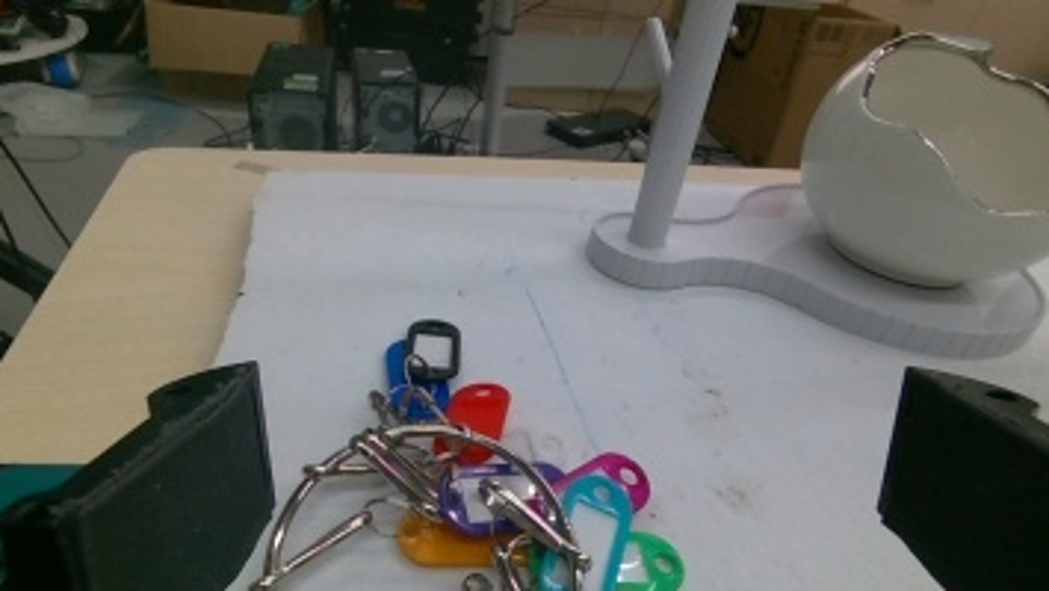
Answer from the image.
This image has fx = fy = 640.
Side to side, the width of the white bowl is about 5 in.
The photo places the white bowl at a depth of 11 in.
